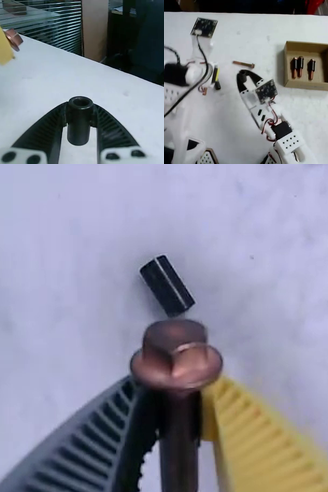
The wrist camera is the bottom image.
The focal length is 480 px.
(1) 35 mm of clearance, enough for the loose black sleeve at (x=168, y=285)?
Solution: yes
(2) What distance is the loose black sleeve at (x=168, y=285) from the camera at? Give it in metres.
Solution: Maybe 0.273 m.
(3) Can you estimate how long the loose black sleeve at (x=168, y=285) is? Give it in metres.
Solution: 0.035 m.
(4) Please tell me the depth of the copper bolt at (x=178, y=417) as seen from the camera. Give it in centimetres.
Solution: It's 11.3 cm away.
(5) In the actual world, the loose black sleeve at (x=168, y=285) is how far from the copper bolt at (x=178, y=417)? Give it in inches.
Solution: Close to 6.5 in.
